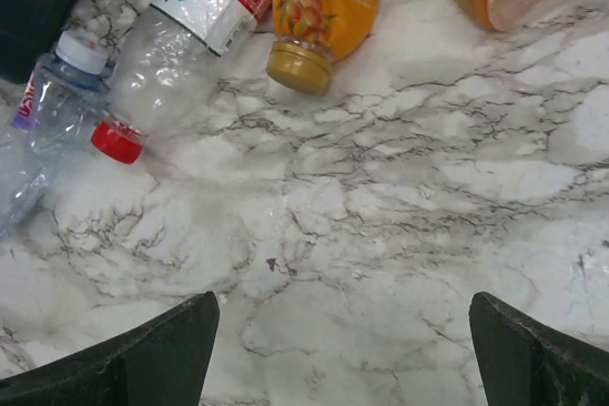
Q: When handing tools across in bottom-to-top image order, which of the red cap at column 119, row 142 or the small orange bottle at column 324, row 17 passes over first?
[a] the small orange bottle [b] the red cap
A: b
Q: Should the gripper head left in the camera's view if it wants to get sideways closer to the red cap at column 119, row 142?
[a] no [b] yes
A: b
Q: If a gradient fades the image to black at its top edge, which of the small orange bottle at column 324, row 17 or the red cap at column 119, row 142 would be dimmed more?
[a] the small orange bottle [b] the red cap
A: a
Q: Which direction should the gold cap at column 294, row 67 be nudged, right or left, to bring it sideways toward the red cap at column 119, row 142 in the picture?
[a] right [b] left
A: b
